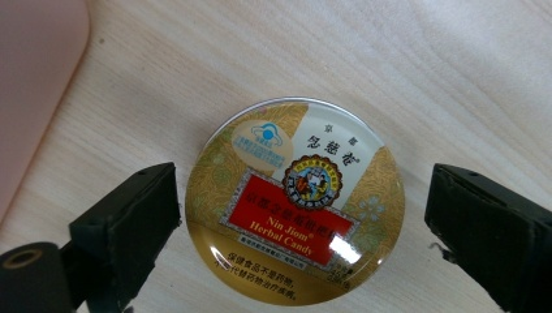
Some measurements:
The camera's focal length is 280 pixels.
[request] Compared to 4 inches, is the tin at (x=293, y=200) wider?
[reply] no
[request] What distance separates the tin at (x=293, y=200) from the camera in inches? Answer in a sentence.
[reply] The distance from the camera to the tin at (x=293, y=200) is 3.5 inches.
